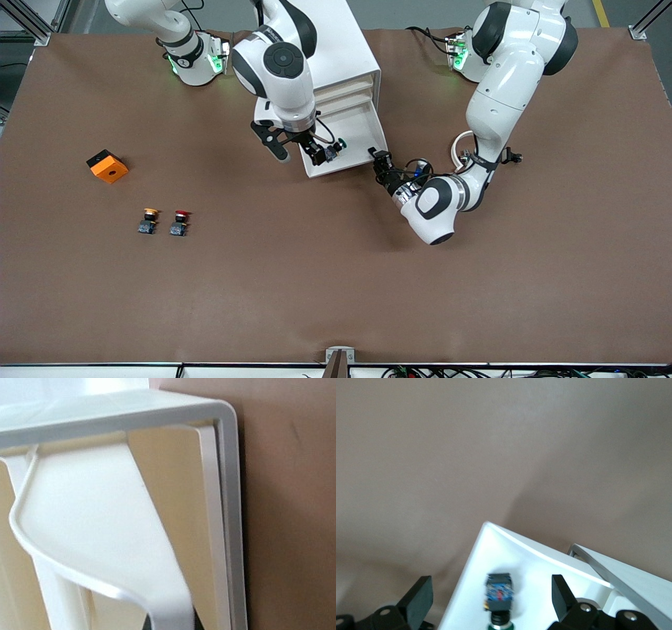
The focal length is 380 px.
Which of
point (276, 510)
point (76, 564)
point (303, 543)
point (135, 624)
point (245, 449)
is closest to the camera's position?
point (76, 564)

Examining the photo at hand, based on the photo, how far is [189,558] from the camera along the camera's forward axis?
0.347 m

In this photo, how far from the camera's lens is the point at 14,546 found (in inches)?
15.07

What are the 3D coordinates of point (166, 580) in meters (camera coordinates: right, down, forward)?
(0.000, 0.024, 0.123)

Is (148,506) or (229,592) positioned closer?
(148,506)

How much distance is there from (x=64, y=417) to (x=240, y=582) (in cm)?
19.1

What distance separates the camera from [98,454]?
0.812 feet

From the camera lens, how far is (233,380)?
283 millimetres

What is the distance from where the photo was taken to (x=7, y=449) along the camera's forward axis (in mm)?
252

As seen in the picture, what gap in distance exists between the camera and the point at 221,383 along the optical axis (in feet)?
1.017

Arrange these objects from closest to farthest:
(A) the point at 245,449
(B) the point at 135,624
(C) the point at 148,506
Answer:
1. (C) the point at 148,506
2. (A) the point at 245,449
3. (B) the point at 135,624

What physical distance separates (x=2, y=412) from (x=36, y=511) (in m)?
0.233

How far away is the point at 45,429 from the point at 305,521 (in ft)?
0.551

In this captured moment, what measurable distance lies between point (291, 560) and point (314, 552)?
0.104 feet

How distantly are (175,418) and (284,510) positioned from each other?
0.096m

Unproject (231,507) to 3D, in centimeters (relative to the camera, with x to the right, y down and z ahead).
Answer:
(5.0, 0.3, 29.9)

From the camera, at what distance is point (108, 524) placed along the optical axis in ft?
0.515

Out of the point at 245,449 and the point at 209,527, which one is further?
the point at 209,527

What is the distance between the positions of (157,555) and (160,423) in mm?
146

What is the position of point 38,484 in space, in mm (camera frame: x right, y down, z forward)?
(-66, -10, 203)

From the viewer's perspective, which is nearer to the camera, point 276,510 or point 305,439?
point 305,439

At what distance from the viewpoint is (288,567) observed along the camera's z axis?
0.240 m

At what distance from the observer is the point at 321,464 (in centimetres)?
18.1
